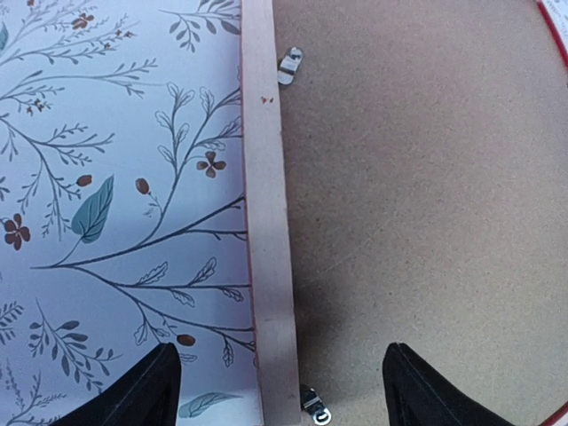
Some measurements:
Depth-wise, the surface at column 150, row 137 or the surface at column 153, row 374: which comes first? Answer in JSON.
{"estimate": "surface at column 153, row 374"}
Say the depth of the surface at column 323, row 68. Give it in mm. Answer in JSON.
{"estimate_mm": 141}
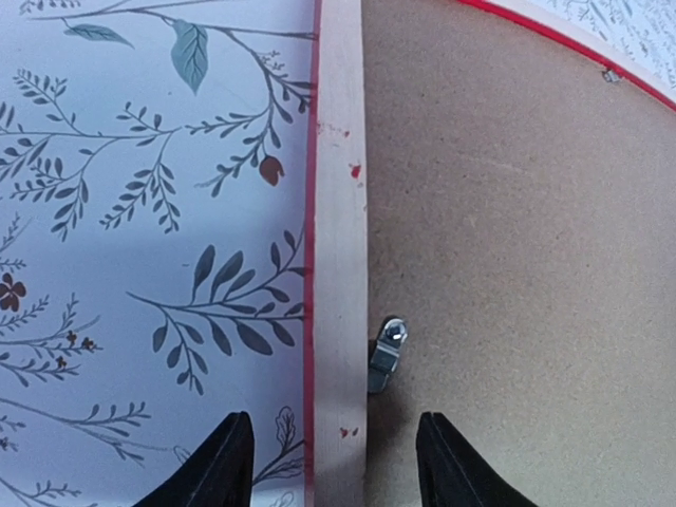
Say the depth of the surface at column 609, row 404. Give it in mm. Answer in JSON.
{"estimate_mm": 134}
